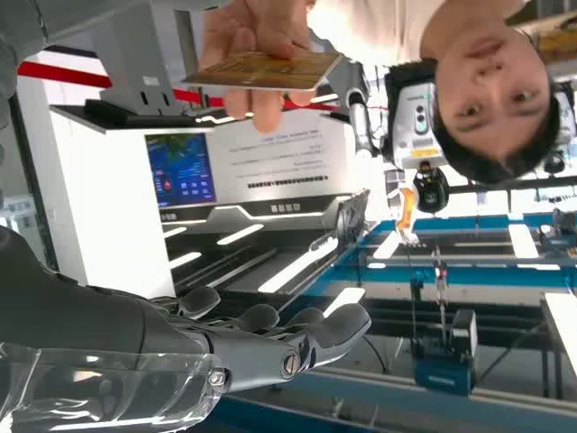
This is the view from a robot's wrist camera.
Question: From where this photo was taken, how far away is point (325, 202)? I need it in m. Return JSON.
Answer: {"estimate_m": 6.37}

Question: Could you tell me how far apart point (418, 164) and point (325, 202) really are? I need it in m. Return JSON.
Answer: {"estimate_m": 4.54}

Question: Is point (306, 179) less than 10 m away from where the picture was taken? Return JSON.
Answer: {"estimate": true}

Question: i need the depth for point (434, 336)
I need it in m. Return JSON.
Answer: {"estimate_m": 1.93}

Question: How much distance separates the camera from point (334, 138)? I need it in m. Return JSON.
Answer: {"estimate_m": 6.24}

